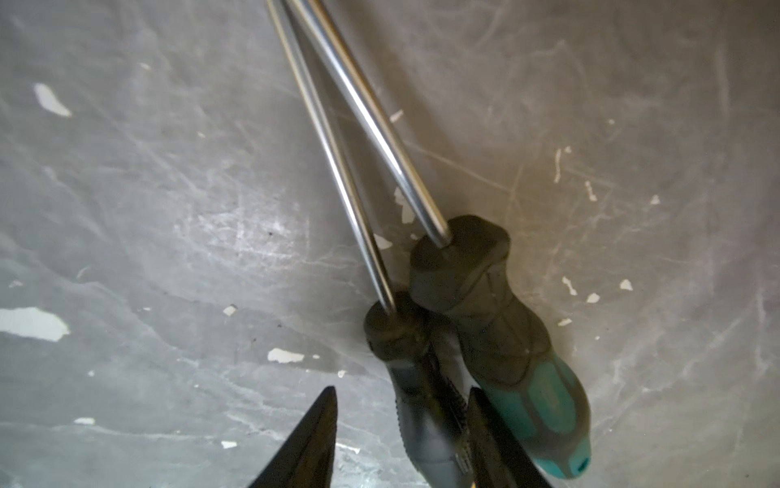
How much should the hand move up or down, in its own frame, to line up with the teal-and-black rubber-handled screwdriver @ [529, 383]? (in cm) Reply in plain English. From the hand camera's perspective, the teal-and-black rubber-handled screwdriver @ [529, 383] is offset from the gripper centerline by 2.1 centimeters up.
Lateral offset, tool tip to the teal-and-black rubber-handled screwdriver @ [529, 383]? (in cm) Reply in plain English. The side offset from the fingertips to the teal-and-black rubber-handled screwdriver @ [529, 383] works out to 3.7 centimeters right.
